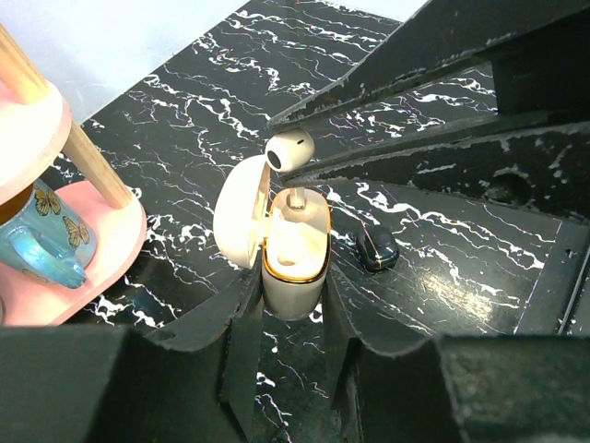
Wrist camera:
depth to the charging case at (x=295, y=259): 0.119 m.
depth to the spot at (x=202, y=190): 0.509 m.
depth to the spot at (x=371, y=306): 0.096 m.
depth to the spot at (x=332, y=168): 0.109 m.
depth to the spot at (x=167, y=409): 0.045 m.
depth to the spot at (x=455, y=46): 0.073 m.
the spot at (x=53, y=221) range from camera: 0.360 m.
